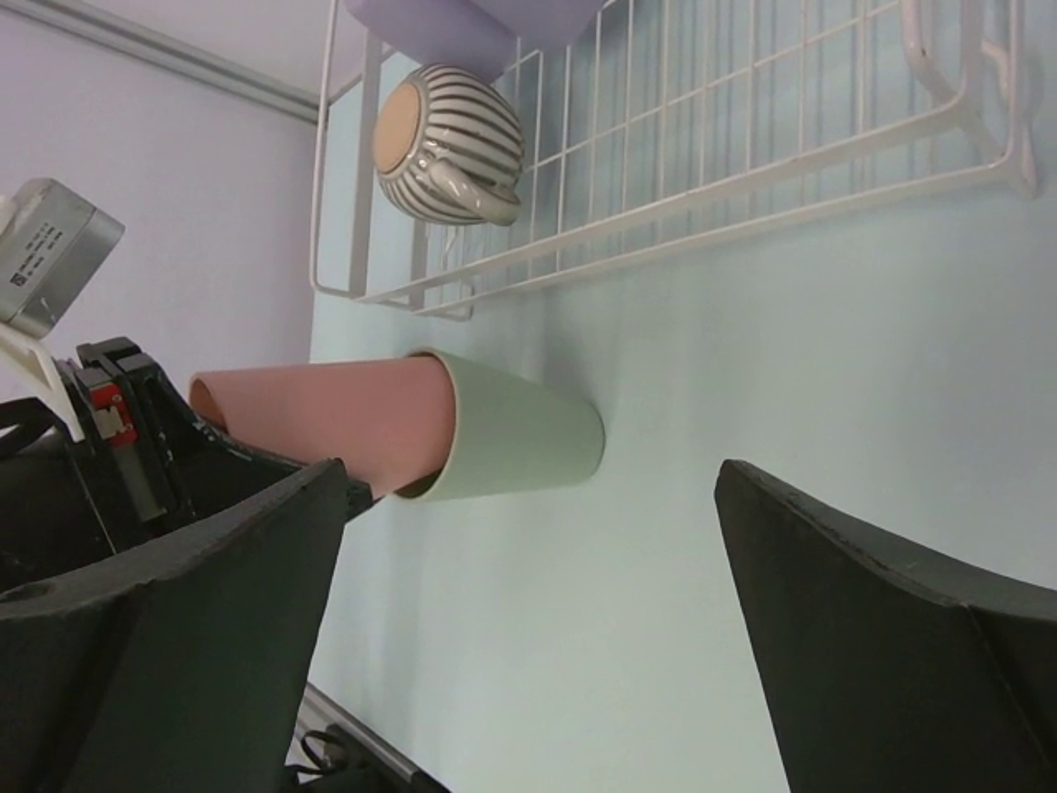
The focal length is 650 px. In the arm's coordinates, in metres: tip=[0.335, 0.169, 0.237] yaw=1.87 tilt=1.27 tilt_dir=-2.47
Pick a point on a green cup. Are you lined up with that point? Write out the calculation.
Green cup: at (526, 436)
Going straight down, the gripper lands at: (897, 499)
Error right in the image: about -0.162 m
Error up in the image: about 0.041 m
Image right, in the arm's axes = (cos(yaw), sin(yaw)) = (cos(1.87), sin(1.87)) = (-0.295, 0.956)
Image up, in the arm's axes = (-sin(yaw), cos(yaw)) = (-0.956, -0.295)
Move = error right * image right + error up * image up = -0.162 * (-0.295, 0.956) + 0.041 * (-0.956, -0.295) = (0.009, -0.167) m
New position = tip + move = (0.335, 0.169) + (0.009, -0.167) = (0.344, 0.002) m
Length of the move = sqrt(0.009^2 + (-0.167)^2) = 0.167 m
Lined up (within 0.02 m)? 0.167 >= 0.02, so no
